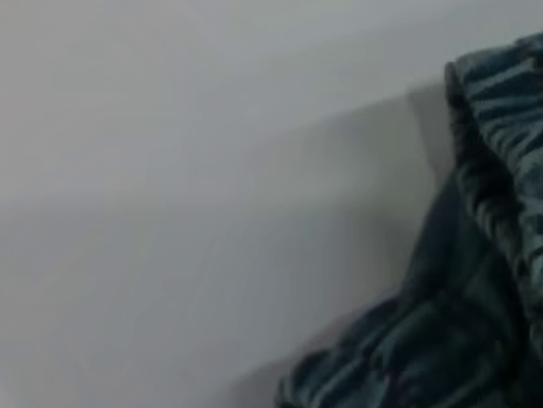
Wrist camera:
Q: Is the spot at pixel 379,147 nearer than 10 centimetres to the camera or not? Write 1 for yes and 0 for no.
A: 0
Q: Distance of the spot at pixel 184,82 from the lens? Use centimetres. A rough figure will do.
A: ~28 centimetres
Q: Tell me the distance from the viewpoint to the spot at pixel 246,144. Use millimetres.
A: ~276 millimetres
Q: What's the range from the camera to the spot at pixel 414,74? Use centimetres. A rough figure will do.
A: ~29 centimetres
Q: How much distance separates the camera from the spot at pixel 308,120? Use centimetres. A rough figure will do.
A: ~28 centimetres
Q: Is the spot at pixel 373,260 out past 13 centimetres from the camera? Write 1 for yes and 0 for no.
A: 1
